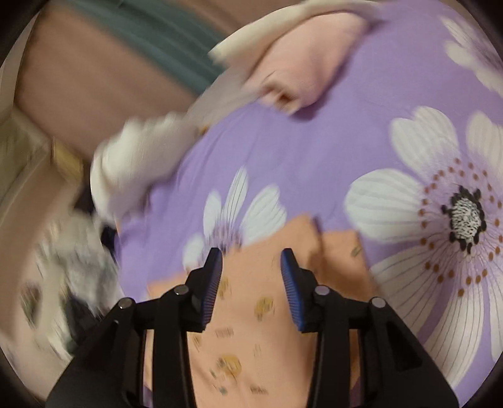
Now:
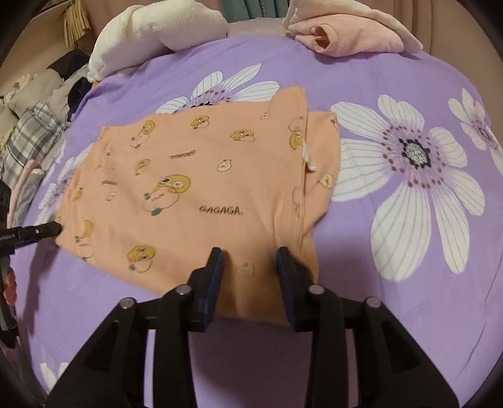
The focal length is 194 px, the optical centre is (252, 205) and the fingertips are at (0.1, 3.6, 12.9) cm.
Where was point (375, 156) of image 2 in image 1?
[415, 277]
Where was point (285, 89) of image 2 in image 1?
[291, 222]
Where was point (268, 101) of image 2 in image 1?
[278, 234]
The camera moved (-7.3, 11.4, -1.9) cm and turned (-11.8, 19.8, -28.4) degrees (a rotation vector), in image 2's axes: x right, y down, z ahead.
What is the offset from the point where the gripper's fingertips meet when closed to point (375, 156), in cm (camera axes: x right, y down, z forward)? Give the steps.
In image 1: (415, 277)
Lens distortion: too large to triangulate
Depth by eye ≈ 15.4 cm
Right of the camera ≈ 11.8 cm
Down from the camera ≈ -4.7 cm
Offset = (right, down, depth) − fingertips = (11.8, -4.7, 15.4) − (0.1, 3.6, 12.9) = (11.7, -8.3, 2.5) cm
Would closing now pinch that exact spot? no
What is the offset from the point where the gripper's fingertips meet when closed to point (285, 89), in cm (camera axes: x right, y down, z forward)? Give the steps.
In image 1: (291, 222)
Lens distortion: too large to triangulate
Depth by eye ≈ 19.0 cm
Right of the camera ≈ 3.8 cm
Down from the camera ≈ -13.2 cm
Offset = (right, down, depth) − fingertips = (3.8, -13.2, 19.0) − (0.1, 3.6, 12.9) = (3.7, -16.8, 6.1) cm
Would closing now pinch that exact spot? no
